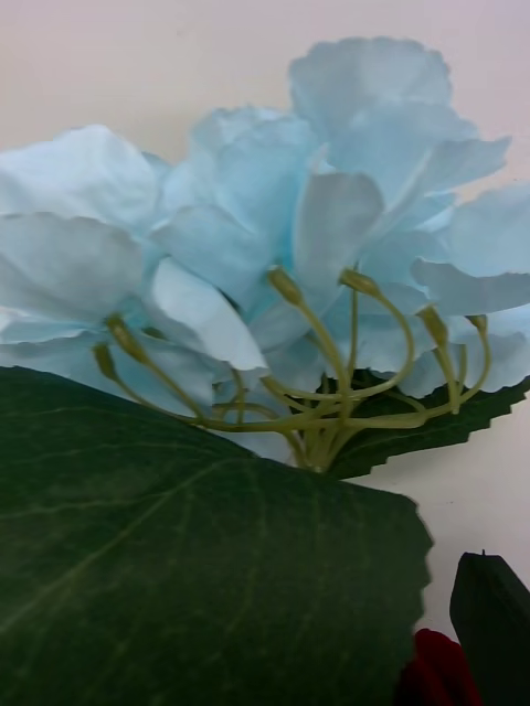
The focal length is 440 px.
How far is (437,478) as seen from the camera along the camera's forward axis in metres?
0.175

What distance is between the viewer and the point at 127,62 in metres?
0.165

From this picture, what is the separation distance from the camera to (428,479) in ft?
0.572

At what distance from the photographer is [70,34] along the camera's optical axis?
162mm

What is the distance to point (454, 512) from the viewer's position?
175mm

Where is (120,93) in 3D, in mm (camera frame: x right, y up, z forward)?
(-54, 100, 164)

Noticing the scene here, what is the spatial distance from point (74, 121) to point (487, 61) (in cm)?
17.9

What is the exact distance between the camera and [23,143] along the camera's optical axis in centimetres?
15.7

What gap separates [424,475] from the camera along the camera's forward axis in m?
0.174

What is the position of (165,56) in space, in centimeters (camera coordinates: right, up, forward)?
(-3.8, 11.6, 16.7)

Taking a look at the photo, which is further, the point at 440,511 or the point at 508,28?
the point at 508,28

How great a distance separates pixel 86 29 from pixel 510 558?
270mm

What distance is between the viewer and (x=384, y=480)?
171mm

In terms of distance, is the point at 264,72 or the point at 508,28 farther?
the point at 508,28

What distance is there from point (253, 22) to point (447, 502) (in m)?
0.211

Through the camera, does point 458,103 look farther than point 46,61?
Yes

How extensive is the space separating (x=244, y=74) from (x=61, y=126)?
2.92 inches

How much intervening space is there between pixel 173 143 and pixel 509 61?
0.157 meters

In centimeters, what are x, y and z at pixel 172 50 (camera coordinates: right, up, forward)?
(-3.5, 11.9, 16.8)

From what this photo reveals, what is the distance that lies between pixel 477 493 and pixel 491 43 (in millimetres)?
199

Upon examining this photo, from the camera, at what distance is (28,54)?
0.159 meters
